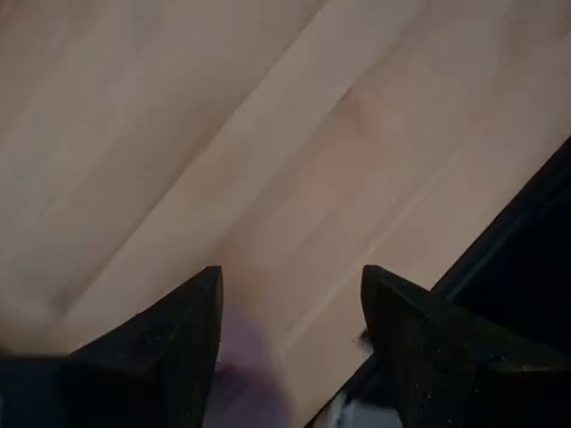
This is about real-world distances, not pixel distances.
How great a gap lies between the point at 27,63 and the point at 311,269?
221mm

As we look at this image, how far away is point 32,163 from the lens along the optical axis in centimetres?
22.1

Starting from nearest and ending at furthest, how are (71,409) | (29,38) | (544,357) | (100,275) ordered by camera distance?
(71,409)
(544,357)
(29,38)
(100,275)

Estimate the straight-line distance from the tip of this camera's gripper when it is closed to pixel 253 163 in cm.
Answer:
15.5

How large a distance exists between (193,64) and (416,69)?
0.487 feet

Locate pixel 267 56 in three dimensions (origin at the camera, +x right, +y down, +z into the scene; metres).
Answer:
(-0.012, -0.098, 0.238)

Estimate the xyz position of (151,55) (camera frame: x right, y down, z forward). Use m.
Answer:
(-0.079, -0.094, 0.222)

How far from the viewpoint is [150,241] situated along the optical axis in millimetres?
250

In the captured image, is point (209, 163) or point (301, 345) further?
point (301, 345)

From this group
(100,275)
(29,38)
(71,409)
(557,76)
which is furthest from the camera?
(557,76)

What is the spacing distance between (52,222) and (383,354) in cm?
22.1

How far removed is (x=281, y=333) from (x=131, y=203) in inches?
5.75

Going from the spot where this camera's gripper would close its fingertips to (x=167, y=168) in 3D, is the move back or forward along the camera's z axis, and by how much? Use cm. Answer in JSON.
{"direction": "forward", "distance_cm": 13.1}

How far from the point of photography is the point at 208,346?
88mm

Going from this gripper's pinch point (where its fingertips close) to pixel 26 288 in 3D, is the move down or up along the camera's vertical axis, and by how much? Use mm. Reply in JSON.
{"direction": "down", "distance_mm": 28}

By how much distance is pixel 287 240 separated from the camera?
0.900 feet

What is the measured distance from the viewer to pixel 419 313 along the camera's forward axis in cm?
7.6

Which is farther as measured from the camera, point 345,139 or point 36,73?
point 345,139

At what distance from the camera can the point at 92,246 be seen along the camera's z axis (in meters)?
0.24

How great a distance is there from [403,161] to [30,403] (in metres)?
0.28

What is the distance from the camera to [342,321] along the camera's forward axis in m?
0.30

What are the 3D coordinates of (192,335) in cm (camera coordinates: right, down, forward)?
(-1.8, 2.4, 7.3)

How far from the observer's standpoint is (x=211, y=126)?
0.24 meters

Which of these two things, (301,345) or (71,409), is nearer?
(71,409)

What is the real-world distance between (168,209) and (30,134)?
0.09 meters

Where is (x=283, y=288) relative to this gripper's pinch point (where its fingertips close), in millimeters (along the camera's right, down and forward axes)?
(-5, 34, 174)

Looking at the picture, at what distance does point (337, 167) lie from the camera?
0.884 feet
